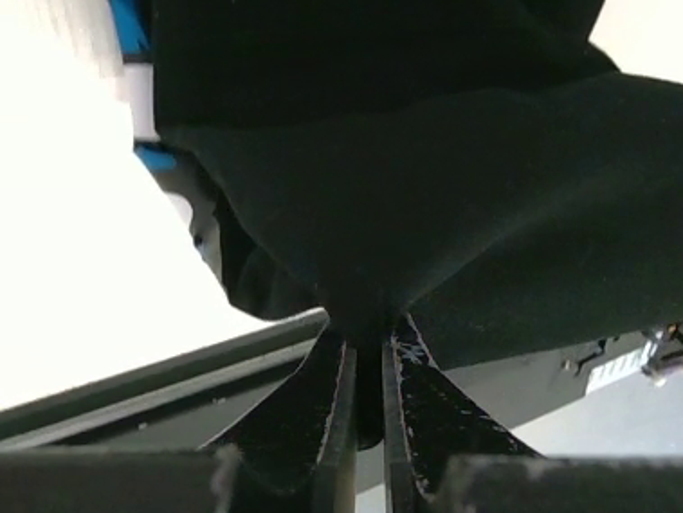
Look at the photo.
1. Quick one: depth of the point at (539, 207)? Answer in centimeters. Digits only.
17.8
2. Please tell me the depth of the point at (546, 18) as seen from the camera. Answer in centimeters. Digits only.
30.4
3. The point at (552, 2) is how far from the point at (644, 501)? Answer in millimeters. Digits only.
307
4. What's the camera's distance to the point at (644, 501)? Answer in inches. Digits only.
1.2
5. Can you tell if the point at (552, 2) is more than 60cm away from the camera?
No
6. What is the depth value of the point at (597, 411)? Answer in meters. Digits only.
0.555
